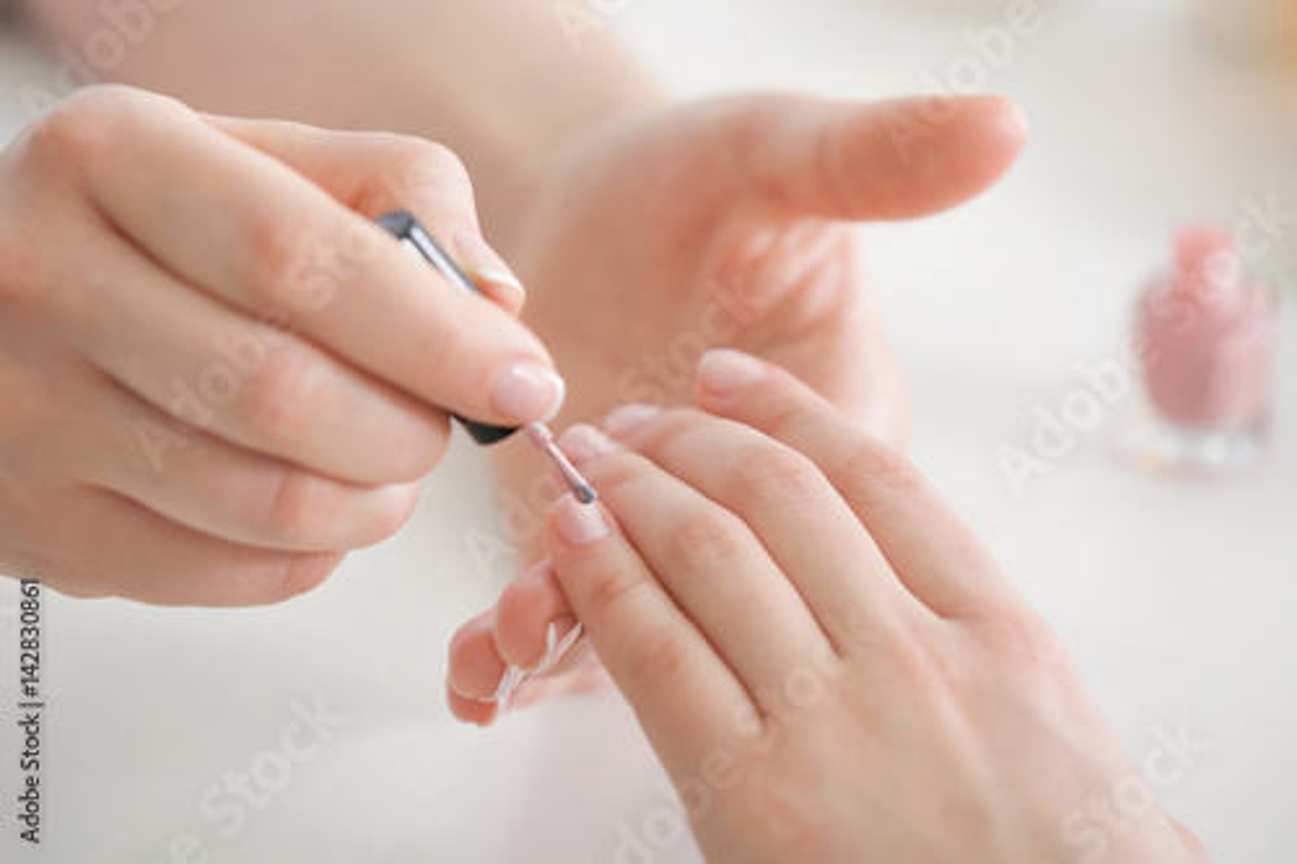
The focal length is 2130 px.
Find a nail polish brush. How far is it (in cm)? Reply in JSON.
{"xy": [470, 286], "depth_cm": 36.1}
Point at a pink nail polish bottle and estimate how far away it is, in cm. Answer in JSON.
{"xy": [1204, 361], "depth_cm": 53.5}
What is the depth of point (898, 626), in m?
0.39
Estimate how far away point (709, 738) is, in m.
0.38
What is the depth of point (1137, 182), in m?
0.63
